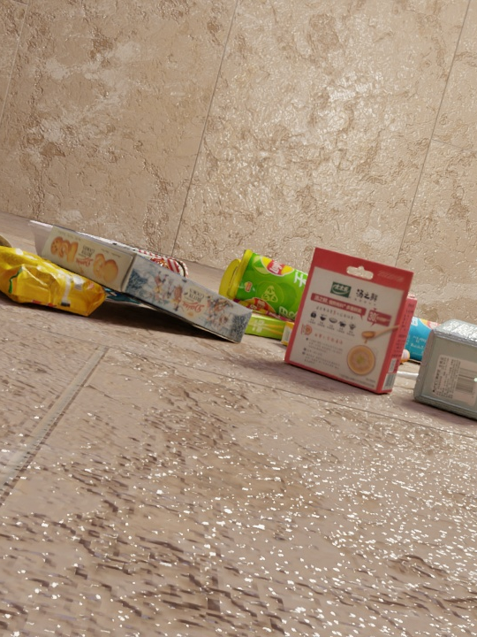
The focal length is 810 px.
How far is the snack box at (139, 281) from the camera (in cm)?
92.1
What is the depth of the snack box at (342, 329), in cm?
84.2
